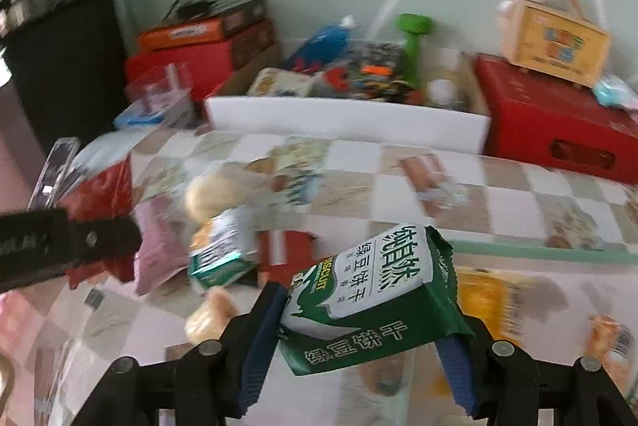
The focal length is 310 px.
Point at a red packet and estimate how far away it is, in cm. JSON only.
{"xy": [286, 248], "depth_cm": 24.3}
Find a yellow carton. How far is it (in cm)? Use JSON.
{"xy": [556, 45], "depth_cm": 44.1}
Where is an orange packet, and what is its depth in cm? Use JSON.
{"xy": [492, 299], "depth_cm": 18.3}
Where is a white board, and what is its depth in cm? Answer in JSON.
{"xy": [347, 121], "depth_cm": 41.0}
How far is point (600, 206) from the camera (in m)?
0.30
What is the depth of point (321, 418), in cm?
17.4
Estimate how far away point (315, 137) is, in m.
0.40
